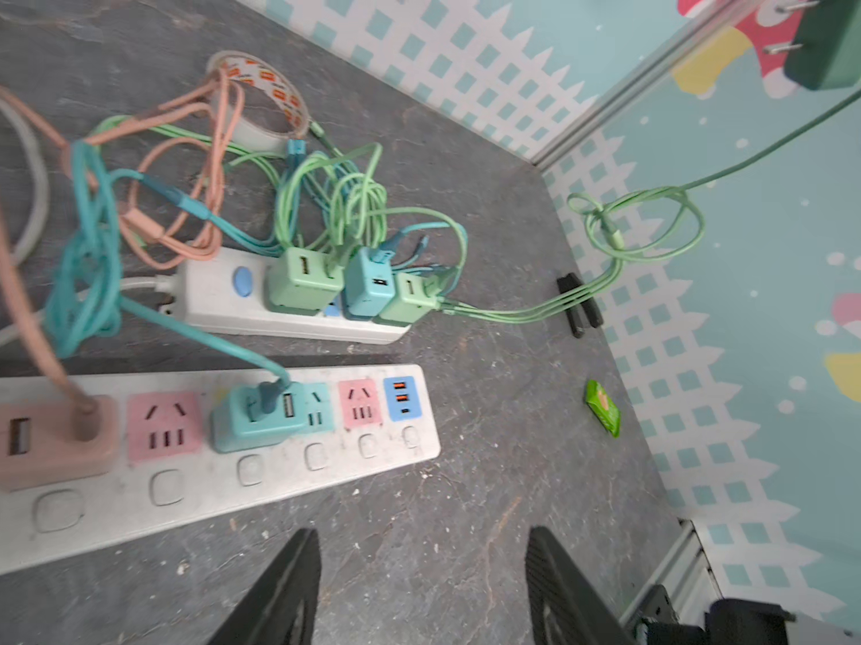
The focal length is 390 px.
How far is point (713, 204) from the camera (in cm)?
66.4
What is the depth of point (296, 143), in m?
0.341
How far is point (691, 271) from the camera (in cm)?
68.4
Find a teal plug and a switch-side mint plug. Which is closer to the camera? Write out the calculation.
Teal plug: at (257, 416), depth ≈ 18.7 cm
Switch-side mint plug: at (300, 279), depth ≈ 24.4 cm
Compare the depths: 18.7 < 24.4
Closer: teal plug
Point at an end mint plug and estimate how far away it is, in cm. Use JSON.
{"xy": [409, 299], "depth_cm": 30.4}
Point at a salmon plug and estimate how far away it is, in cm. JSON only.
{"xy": [42, 439], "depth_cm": 14.2}
